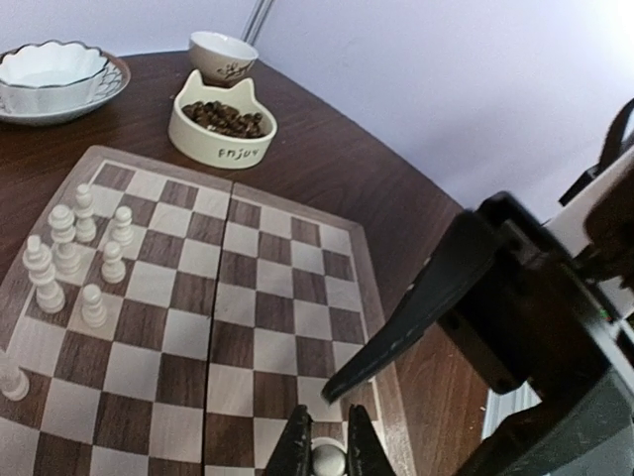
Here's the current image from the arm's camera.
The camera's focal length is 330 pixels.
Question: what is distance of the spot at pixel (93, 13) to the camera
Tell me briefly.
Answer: It's roughly 33.2 centimeters from the lens.

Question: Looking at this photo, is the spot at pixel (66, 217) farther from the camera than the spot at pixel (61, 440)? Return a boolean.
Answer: True

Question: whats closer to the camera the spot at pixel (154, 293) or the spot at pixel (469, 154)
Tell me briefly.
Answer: Pretty sure it's the spot at pixel (154, 293).

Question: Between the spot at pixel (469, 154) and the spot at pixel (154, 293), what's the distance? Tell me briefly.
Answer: Straight line: 61.9 centimeters.

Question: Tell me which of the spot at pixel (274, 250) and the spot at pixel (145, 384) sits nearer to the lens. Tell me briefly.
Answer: Looks like the spot at pixel (145, 384).

